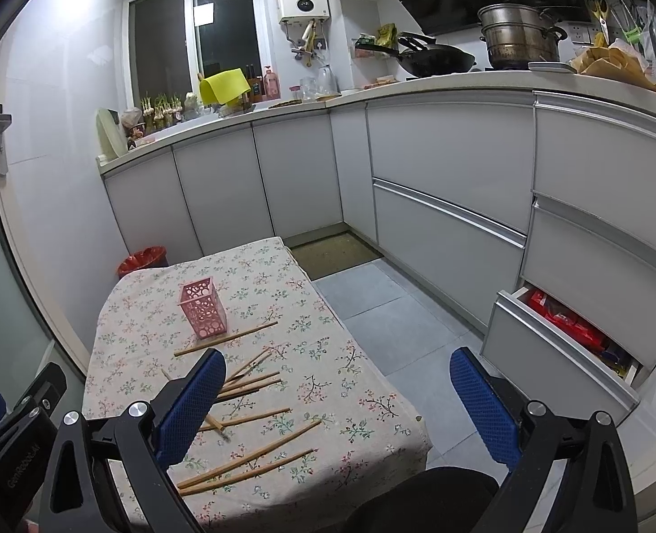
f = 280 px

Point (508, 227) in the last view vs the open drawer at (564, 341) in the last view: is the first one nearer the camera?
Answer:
no
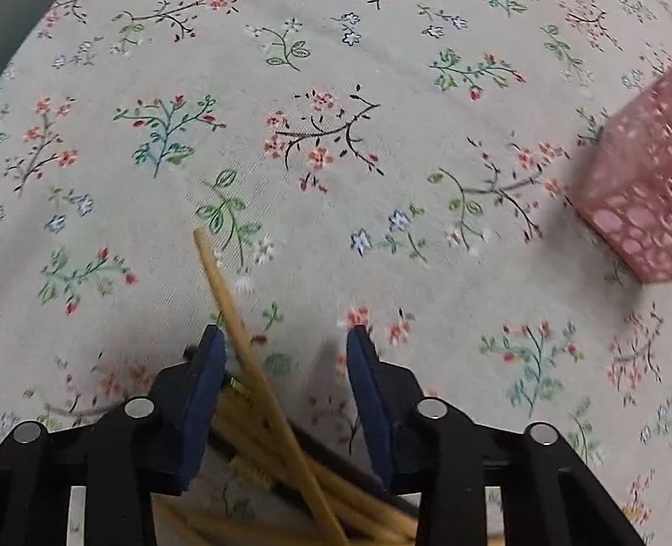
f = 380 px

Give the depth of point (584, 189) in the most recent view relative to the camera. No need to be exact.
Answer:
17 cm
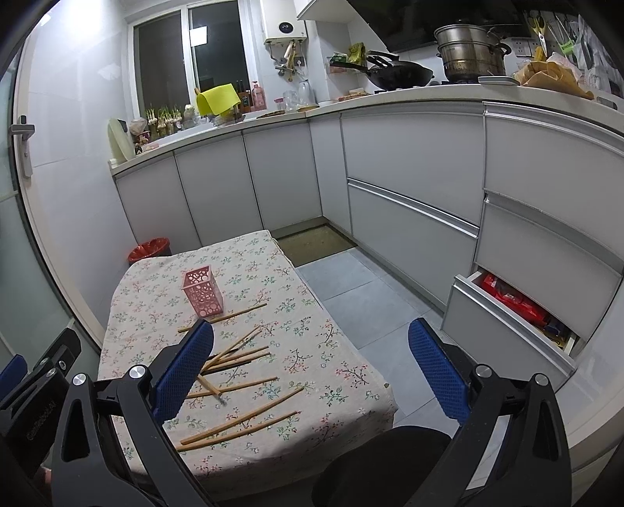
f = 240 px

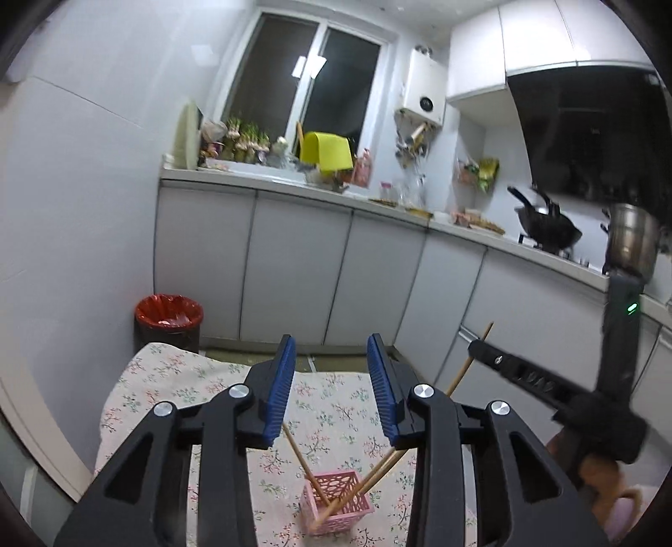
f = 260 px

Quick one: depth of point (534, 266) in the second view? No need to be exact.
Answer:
18 cm
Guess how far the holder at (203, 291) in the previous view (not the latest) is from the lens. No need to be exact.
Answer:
51 cm
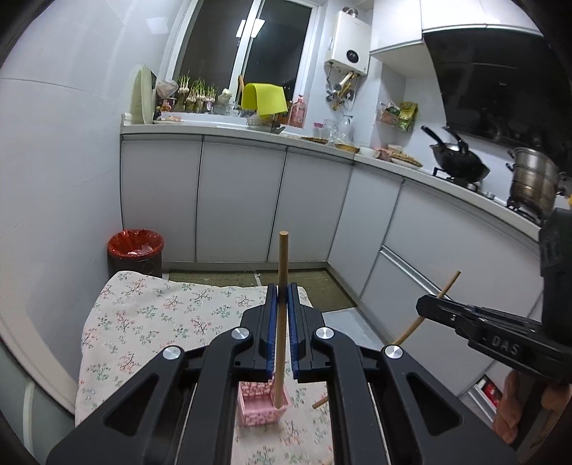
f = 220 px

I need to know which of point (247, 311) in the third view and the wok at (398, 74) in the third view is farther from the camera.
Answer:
the wok at (398, 74) in the third view
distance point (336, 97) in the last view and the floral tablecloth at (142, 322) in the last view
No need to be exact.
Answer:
176 cm
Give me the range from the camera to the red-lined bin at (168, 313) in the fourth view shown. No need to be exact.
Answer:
83 cm
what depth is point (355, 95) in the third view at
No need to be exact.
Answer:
117 cm
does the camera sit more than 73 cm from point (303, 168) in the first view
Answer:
yes
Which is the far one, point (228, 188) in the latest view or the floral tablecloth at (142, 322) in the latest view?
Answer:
point (228, 188) in the latest view
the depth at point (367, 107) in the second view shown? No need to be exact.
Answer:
18 cm
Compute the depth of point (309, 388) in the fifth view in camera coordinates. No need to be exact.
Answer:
38 cm
